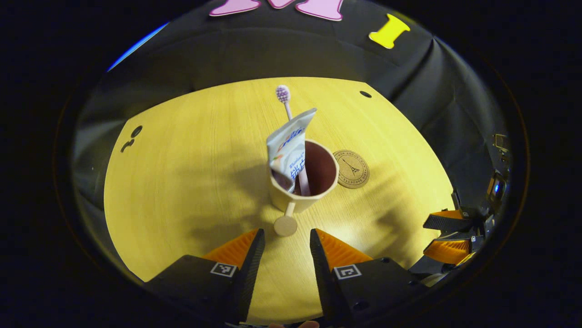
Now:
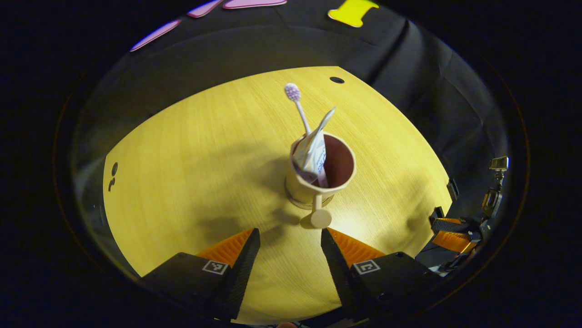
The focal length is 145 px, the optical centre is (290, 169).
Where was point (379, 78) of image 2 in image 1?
[400, 97]
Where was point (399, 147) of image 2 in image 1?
[413, 154]
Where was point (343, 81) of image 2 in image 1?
[370, 96]
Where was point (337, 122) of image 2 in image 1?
[367, 126]
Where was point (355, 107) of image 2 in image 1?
[380, 118]
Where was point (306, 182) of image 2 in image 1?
moved
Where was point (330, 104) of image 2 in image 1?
[362, 115]
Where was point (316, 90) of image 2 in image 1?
[349, 101]
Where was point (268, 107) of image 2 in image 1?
[314, 105]
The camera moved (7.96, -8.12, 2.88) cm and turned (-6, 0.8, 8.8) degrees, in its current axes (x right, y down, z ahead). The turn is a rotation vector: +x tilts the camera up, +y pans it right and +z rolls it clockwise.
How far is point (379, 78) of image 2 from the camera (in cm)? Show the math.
In image 1: (400, 97)
Lens distortion: too large to triangulate
Depth by eye ≈ 47.1 cm
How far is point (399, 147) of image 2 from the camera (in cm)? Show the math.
In image 1: (413, 154)
Lens distortion: too large to triangulate
Depth by eye ≈ 30.3 cm
